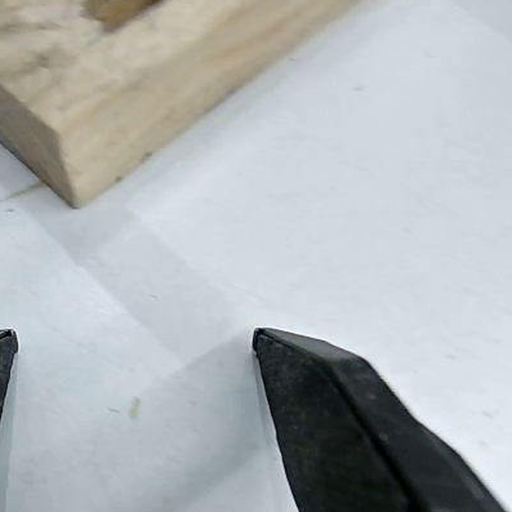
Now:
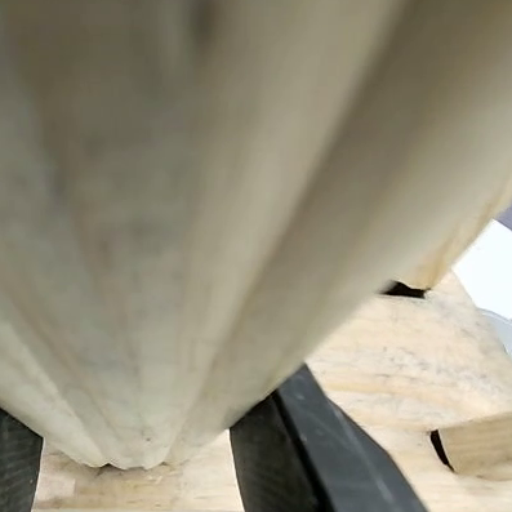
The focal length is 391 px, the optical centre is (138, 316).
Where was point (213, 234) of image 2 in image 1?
out of view
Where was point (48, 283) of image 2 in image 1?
out of view
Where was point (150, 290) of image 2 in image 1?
out of view
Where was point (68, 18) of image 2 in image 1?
out of view
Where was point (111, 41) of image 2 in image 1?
out of view
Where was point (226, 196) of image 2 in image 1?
out of view
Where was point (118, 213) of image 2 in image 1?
out of view
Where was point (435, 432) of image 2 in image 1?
out of view
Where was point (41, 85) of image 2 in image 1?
out of view
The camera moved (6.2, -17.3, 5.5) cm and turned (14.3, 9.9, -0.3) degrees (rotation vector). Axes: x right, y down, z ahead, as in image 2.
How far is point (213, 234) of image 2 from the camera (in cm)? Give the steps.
Same point in image 1: out of view, so can't triangulate
Depth by eye ≈ 4.5 cm
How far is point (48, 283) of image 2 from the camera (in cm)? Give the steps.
Same point in image 1: out of view, so can't triangulate
Depth by eye ≈ 4.8 cm
